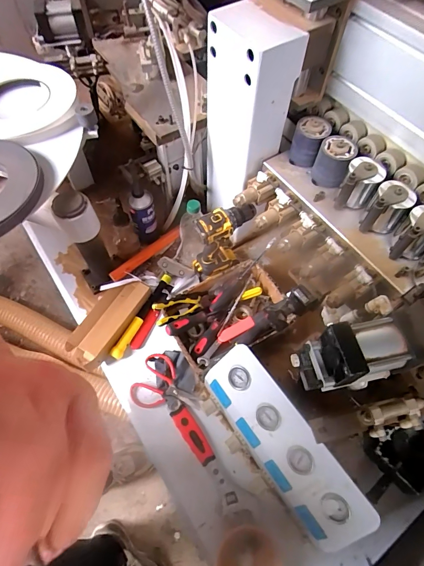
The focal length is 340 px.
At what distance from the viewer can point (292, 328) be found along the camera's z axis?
85.0cm

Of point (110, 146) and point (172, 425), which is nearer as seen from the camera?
point (172, 425)

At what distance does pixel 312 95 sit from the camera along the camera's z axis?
2.279ft

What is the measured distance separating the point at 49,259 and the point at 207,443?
0.648 meters

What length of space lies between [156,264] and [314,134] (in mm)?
507

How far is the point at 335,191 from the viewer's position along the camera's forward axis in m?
0.680

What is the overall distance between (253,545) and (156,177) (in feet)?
2.755

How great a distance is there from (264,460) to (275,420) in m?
0.086

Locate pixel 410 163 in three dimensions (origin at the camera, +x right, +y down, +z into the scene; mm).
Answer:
(368, -222, 628)

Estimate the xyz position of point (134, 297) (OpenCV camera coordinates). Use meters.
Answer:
(-0.204, 0.039, 0.889)

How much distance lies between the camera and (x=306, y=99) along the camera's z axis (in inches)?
27.56

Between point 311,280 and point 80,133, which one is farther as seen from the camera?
point 80,133

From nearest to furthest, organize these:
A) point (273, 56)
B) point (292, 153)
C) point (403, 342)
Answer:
point (403, 342), point (273, 56), point (292, 153)

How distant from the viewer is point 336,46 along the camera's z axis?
0.624 metres

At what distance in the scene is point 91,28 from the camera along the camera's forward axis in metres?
0.885

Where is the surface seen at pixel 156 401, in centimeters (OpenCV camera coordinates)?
(-12.7, 27.1, 77.4)

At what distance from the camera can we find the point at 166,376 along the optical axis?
79.4cm

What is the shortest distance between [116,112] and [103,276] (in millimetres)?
694

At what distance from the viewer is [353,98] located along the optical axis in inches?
24.93

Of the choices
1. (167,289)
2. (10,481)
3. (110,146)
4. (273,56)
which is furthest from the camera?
(110,146)

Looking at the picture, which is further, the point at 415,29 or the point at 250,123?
the point at 250,123

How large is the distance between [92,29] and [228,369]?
931 mm

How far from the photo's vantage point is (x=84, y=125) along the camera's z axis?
2.395 feet
